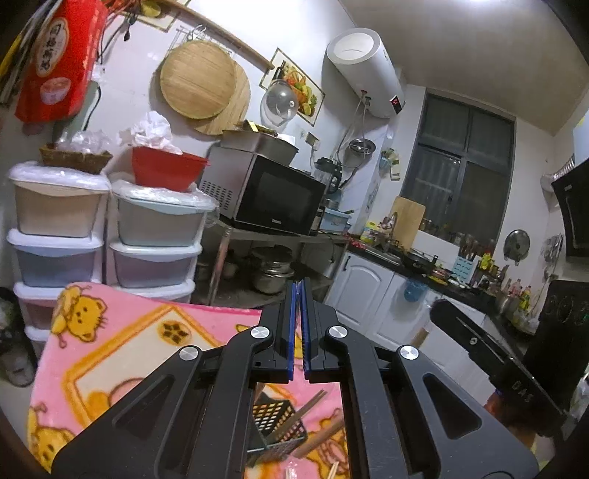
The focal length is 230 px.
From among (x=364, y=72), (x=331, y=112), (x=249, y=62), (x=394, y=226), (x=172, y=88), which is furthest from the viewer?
(x=394, y=226)

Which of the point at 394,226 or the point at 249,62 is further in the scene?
the point at 394,226

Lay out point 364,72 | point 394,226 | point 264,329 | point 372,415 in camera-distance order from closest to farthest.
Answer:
1. point 372,415
2. point 264,329
3. point 364,72
4. point 394,226

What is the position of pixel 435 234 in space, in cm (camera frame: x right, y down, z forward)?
(135.6, -0.2, 187.8)

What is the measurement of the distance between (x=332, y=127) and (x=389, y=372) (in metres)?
1.874

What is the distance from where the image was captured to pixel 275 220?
0.927 m

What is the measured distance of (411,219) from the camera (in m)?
1.933

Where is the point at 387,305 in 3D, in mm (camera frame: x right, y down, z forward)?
(711, 533, 1559)

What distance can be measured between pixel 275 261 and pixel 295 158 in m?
0.753

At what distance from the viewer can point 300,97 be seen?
1.295m

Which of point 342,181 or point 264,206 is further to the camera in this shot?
point 342,181

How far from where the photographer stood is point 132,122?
64.1 centimetres

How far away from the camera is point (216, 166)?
0.908 m

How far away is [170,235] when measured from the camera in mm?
643

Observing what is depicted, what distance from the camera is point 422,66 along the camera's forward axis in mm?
1572

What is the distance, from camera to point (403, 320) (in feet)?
4.872

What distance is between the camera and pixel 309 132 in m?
1.498

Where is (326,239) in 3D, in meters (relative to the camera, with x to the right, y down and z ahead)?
(0.200, 0.026, 1.394)

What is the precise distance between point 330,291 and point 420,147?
1.794 m

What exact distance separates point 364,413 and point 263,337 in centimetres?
4.4

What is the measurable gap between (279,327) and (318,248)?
5.994 ft

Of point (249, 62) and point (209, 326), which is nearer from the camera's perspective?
point (209, 326)

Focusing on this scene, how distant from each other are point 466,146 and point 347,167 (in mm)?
1412
